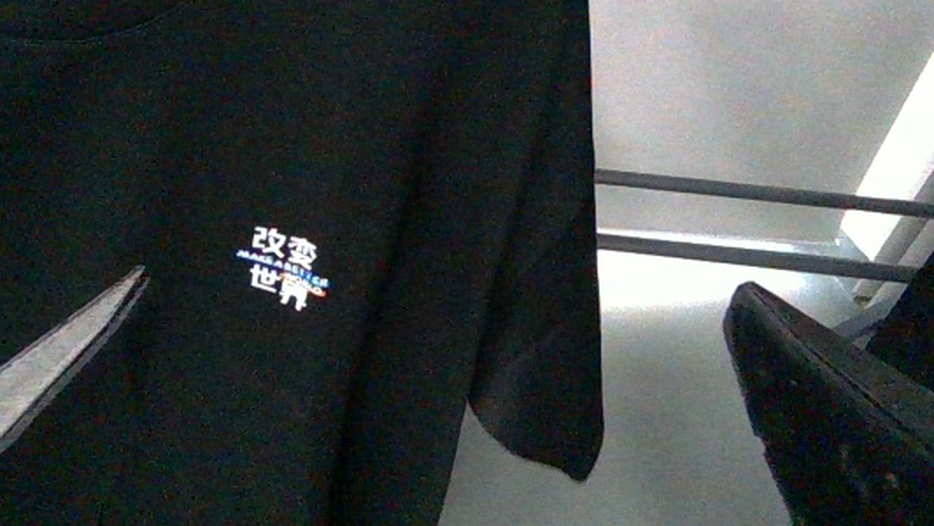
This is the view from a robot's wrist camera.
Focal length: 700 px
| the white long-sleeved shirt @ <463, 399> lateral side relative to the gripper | No white long-sleeved shirt in view. |
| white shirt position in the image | Can't see any white shirt. |
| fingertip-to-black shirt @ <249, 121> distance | 19.7 cm. |
